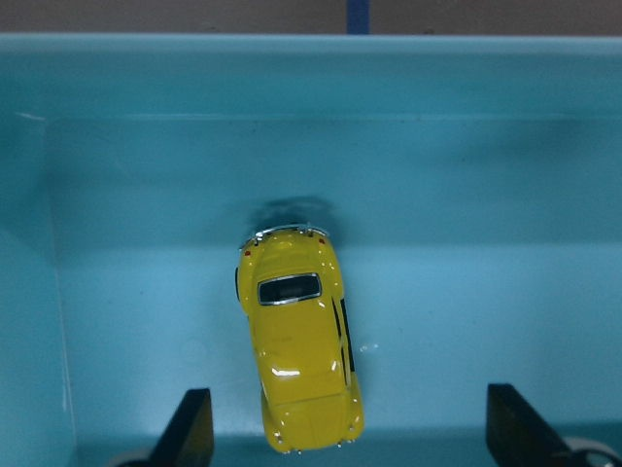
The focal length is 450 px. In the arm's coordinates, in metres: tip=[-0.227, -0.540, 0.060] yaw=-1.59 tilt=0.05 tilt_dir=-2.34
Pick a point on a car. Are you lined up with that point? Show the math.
Car: at (288, 272)
Going straight down, the gripper lands at: (339, 363)
Gap right in the picture: about -0.021 m
Gap up in the picture: about 0.040 m
Picture right, in the arm's axes = (cos(yaw), sin(yaw)) = (cos(-1.59), sin(-1.59)) = (-0.019, -1.000)
Picture up, in the arm's axes = (-sin(yaw), cos(yaw)) = (1.000, -0.019)
Move = gap right * picture right + gap up * picture up = -0.021 * (-0.019, -1.000) + 0.040 * (1.000, -0.019) = (0.040, 0.020) m
New position = tip + move = (-0.227, -0.540) + (0.040, 0.020) = (-0.187, -0.520) m
Distance to move = sqrt(0.040^2 + 0.020^2) = 0.045 m
Lined up (within 0.02 m)? 0.045 >= 0.02, so no
